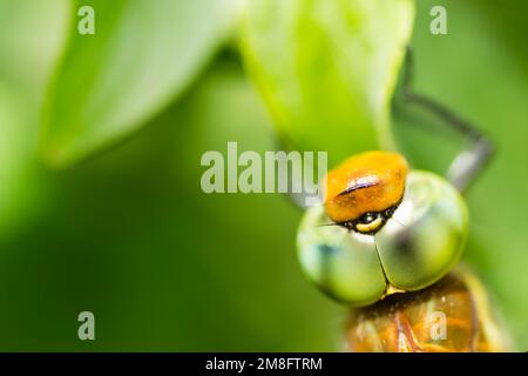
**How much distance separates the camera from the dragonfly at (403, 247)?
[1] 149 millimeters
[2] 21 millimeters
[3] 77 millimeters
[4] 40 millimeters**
[3]

